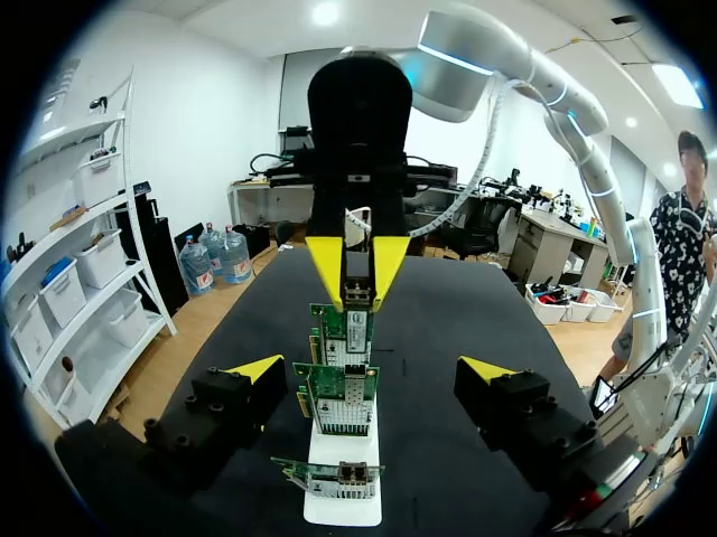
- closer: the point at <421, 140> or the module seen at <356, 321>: the module seen at <356, 321>
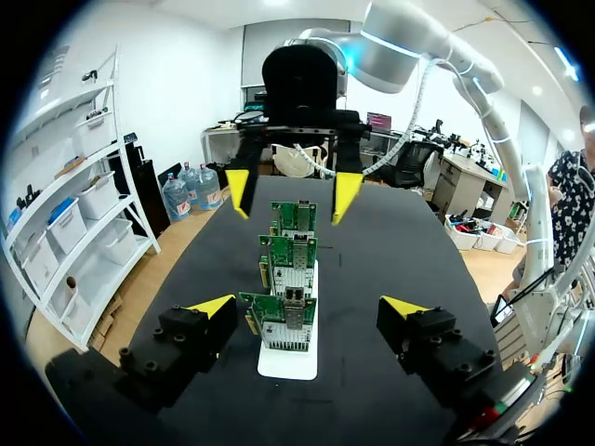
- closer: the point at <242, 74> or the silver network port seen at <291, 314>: the silver network port seen at <291, 314>
